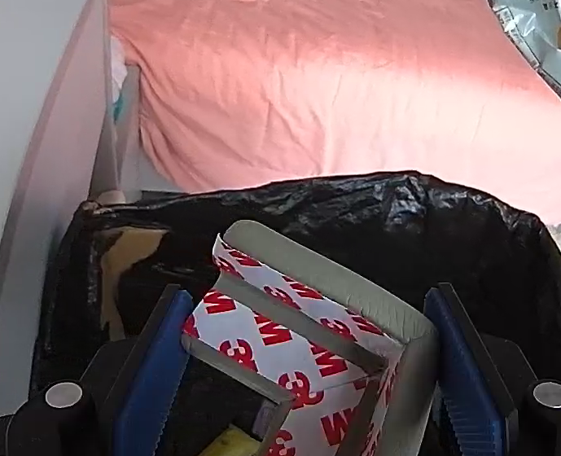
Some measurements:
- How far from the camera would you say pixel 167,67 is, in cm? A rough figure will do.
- 80 cm.
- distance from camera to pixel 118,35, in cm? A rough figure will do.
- 76 cm.
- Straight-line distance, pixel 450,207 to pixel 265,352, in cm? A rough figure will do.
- 31 cm.
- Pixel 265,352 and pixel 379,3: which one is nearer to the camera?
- Pixel 265,352.
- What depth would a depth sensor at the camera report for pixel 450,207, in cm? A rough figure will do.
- 38 cm.
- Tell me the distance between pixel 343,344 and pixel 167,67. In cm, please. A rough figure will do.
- 77 cm.
